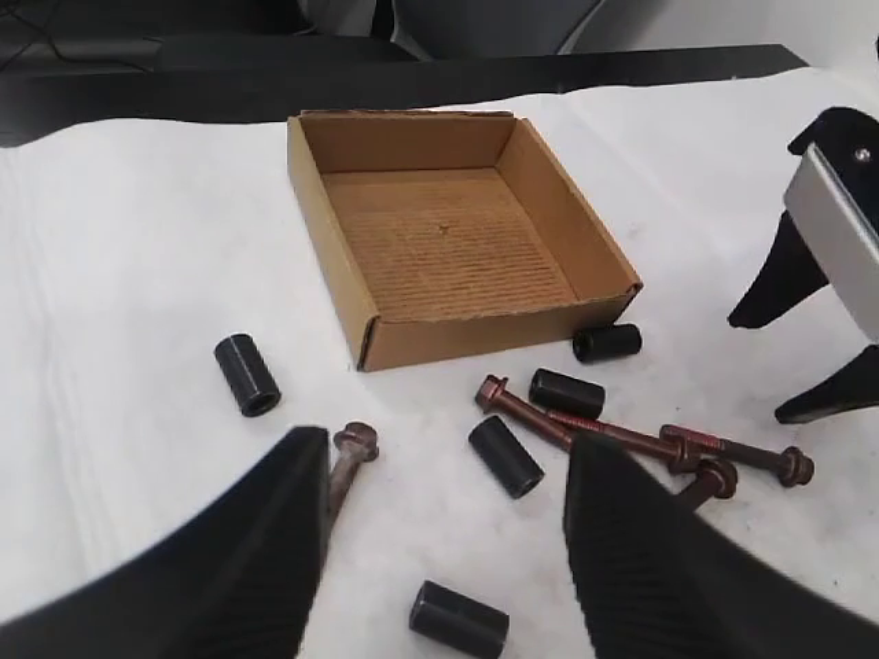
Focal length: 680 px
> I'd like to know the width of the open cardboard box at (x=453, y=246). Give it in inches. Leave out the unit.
6.3
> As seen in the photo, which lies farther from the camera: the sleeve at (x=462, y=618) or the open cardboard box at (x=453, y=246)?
open cardboard box
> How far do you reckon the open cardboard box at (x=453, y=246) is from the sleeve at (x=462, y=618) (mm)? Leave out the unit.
213
